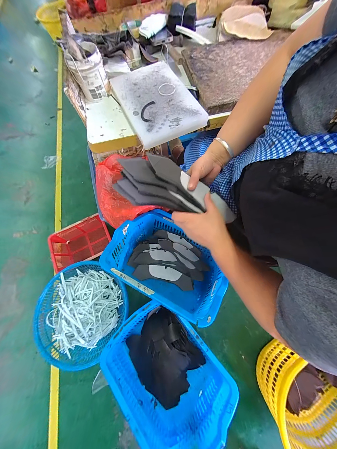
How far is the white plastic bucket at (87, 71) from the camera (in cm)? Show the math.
Edges: (79, 44), (105, 97)
True size ≈ 18.1 cm
Apparent size = √((105 − 79)² + (97 − 44)²) = 59 px
Focal length ≈ 140 px
Distance from the camera = focal length × true size / apparent size = 140 × 18.1 / 59 = 42.9 cm
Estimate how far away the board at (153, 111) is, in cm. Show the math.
Edges: (141, 67), (172, 139)
True size ≈ 23.8 cm
Apparent size = √((172 − 141)² + (139 − 67)²) = 78 px
Distance from the camera = focal length × true size / apparent size = 140 × 23.8 / 78 = 42.7 cm
